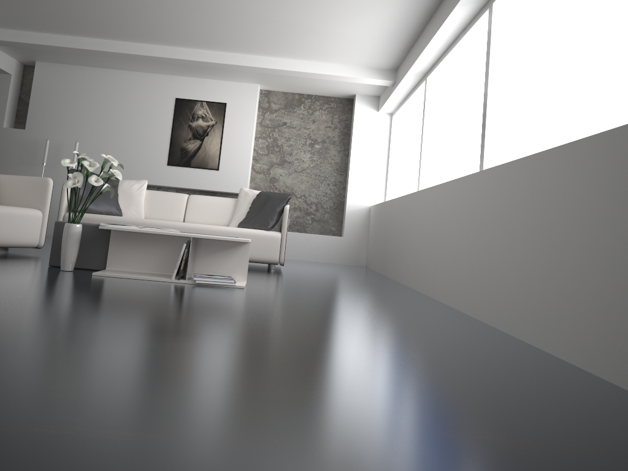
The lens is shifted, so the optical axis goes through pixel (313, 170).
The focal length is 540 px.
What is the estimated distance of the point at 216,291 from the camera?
322 centimetres

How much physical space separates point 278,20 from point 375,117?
291cm

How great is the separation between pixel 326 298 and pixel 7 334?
6.72 ft

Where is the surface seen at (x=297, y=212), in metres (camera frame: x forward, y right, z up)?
(8.07, -0.25, -0.62)

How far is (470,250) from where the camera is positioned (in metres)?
3.32

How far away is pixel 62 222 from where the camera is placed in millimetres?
3772

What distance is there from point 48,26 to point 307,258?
4442mm

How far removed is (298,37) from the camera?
589 cm

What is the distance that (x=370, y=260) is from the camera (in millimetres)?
7378

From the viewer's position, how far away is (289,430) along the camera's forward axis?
109 centimetres

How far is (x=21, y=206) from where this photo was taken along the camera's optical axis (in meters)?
4.70

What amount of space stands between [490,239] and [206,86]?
5.79 metres

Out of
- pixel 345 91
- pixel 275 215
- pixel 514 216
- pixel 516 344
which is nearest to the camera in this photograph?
pixel 516 344

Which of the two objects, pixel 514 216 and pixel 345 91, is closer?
pixel 514 216

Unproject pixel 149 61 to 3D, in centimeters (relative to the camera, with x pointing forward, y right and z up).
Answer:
(735, -223, 148)

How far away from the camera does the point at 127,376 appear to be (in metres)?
1.35

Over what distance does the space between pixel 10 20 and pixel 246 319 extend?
559cm

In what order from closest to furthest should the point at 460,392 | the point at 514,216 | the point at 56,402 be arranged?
the point at 56,402 < the point at 460,392 < the point at 514,216

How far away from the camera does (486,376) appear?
1711 millimetres

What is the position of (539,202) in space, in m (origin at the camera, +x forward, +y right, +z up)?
(2.45, 1.02, -0.15)

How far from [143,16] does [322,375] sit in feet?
16.6

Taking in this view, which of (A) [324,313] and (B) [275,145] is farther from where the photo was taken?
(B) [275,145]

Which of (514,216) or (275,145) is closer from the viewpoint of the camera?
(514,216)
